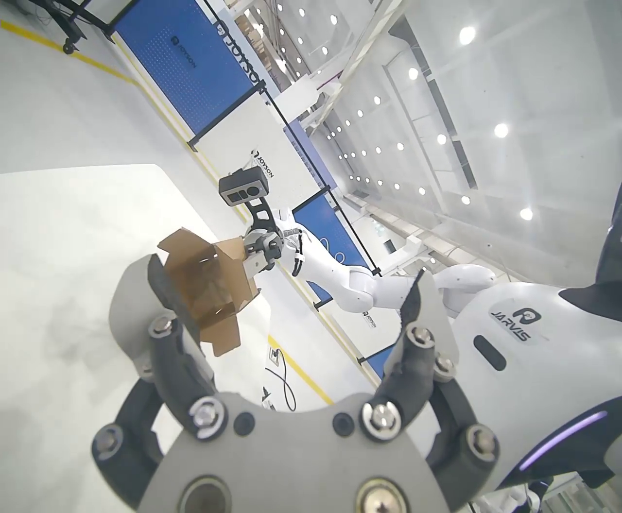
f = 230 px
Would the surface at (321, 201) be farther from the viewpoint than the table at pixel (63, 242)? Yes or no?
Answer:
yes
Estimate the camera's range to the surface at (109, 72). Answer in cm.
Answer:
Estimated at 201.0 cm.
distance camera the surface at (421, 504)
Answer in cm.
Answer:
Depth: 4.3 cm.
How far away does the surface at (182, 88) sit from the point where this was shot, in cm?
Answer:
That's 265.8 cm.
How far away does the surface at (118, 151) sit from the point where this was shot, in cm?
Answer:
Roughly 156.1 cm.
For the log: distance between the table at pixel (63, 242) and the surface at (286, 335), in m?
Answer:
Straight line: 2.167 m.
